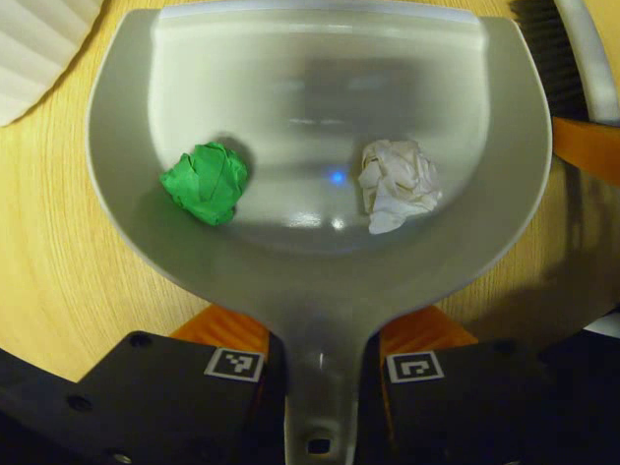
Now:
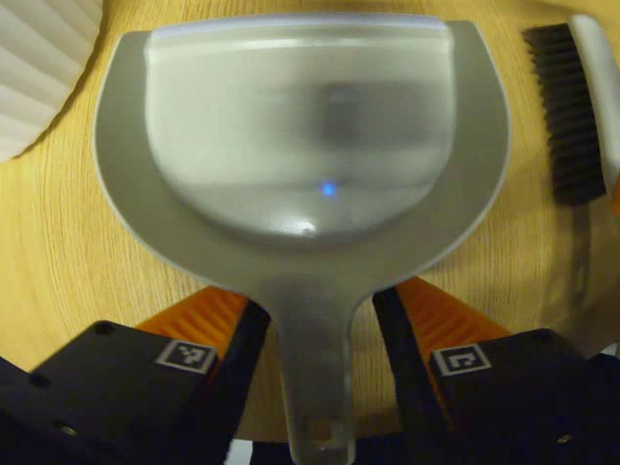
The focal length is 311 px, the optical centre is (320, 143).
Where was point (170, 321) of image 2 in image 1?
on the gripper
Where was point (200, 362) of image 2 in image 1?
on the gripper
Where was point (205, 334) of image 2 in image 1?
on the gripper
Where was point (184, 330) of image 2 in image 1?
on the gripper
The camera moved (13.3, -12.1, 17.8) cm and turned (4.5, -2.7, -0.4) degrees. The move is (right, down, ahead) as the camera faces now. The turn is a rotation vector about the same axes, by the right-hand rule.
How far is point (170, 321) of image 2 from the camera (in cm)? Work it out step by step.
Same point in image 1: it moves with the camera, so can't triangulate
Estimated depth ≈ 8.0 cm
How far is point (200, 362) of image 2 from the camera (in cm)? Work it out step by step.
Same point in image 1: it moves with the camera, so can't triangulate
Estimated depth ≈ 5.7 cm
